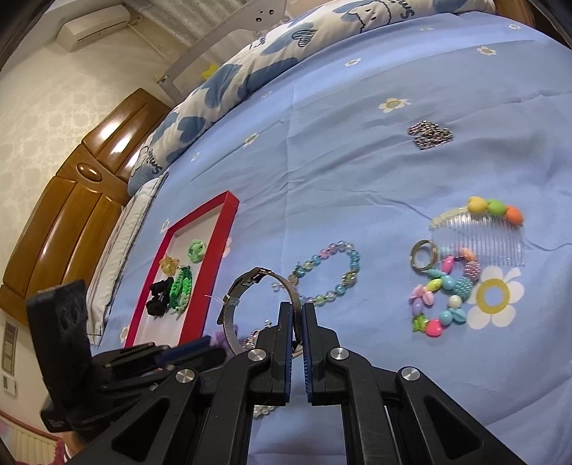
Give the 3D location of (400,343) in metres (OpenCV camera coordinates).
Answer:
(0.076, 0.073, 0.128)

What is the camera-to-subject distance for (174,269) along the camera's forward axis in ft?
1.28

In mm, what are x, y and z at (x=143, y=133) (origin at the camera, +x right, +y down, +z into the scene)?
(-980, -700, 1282)

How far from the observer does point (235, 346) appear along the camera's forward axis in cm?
13.5

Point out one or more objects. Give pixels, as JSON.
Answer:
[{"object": "metal-band wristwatch", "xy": [247, 295]}, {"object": "pastel bead bracelet", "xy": [330, 273]}, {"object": "small metal chain", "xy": [428, 135]}, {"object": "ring", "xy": [415, 256]}, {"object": "wooden headboard", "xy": [62, 224]}]

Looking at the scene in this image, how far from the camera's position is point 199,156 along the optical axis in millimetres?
726

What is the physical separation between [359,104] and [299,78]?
386 millimetres

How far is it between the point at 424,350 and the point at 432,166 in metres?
0.17

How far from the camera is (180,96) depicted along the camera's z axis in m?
1.50

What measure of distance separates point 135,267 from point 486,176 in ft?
2.54

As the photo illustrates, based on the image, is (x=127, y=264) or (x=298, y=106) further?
(x=127, y=264)

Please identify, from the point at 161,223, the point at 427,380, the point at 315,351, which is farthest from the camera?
the point at 161,223

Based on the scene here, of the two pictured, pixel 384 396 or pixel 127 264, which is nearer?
pixel 384 396

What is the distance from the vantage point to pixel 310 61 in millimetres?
633

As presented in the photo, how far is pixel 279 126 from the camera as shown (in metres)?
0.45

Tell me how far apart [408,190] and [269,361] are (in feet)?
0.63

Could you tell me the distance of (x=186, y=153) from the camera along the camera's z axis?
0.90 metres

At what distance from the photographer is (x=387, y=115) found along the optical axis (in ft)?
0.91
